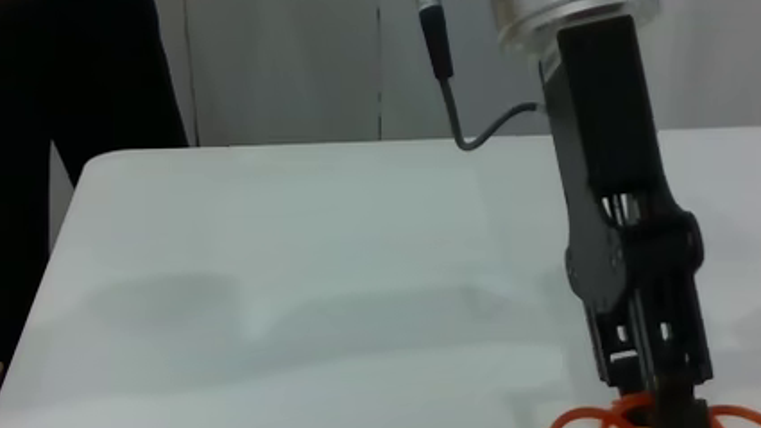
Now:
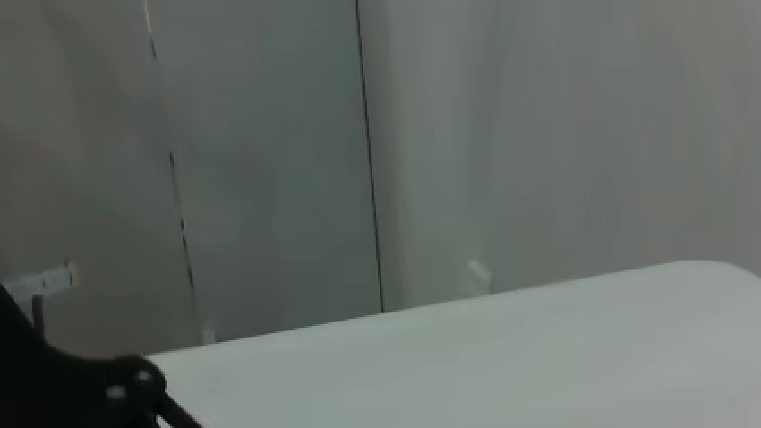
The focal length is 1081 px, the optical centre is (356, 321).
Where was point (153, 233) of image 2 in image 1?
[350, 70]
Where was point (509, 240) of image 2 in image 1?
[696, 107]
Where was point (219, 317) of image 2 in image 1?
hidden
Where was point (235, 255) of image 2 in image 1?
[423, 101]
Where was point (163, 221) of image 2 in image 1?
[362, 59]
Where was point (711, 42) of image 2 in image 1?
out of view
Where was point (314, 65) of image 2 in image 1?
out of view
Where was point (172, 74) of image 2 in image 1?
out of view
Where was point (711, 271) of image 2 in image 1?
out of view
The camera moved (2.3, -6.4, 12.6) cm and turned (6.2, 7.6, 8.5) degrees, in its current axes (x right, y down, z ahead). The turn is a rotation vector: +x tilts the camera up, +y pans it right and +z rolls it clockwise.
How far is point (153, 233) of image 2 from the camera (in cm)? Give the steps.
In image 1: (350, 70)
Lens distortion: small
Corrected for the turn = (350, 70) rotated by (-6.2, -7.6, -8.5) degrees = (179, 202)
Disparity in y = 202 − 233 = -31 px
Pixels from centre = 202 − 321 = -119 px
Depth = (focal length × move down − pixels from centre × move ahead) ÷ disparity = (1081 × (-6.4) − (-119) × 12.6) ÷ (-31) = (-6918.4 − (-1499.4)) ÷ (-31) = -5419 ÷ (-31) = 174.8 cm
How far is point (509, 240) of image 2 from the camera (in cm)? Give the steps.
In image 1: (696, 107)
Lens distortion: small
Corrected for the turn = (696, 107) rotated by (-6.2, -7.6, -8.5) degrees = (515, 196)
Disparity in y = 196 − 240 = -44 px
Pixels from centre = 196 − 321 = -125 px
Depth = (focal length × move down − pixels from centre × move ahead) ÷ disparity = (1081 × (-6.4) − (-125) × 12.6) ÷ (-44) = (-6918.4 − (-1575)) ÷ (-44) = -5343.4 ÷ (-44) = 121.4 cm
